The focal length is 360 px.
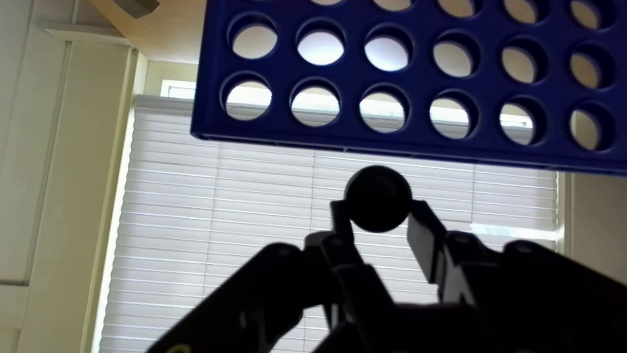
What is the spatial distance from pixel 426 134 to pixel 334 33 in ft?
0.238

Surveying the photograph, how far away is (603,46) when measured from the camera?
0.183 meters

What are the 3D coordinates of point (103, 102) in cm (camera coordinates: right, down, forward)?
(-41.8, -15.1, 70.7)

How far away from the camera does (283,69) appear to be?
179mm

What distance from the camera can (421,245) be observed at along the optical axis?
0.149 metres

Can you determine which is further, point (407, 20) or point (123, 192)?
point (123, 192)

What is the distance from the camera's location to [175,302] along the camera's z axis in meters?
0.684

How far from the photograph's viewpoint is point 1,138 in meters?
0.700

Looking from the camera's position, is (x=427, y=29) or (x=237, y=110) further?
(x=237, y=110)

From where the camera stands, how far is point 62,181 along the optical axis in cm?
68.7

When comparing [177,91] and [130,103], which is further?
[177,91]

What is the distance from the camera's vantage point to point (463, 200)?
731 mm

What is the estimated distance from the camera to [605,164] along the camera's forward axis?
0.176m

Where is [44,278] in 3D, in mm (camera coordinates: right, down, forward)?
(-501, 184, 665)

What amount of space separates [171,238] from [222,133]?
0.587m

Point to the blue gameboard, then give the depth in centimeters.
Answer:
(419, 82), 17.9 centimeters

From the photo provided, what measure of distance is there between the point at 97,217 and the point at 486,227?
0.759 meters

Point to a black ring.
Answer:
[378, 196]

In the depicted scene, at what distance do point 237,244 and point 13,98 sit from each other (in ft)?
1.722
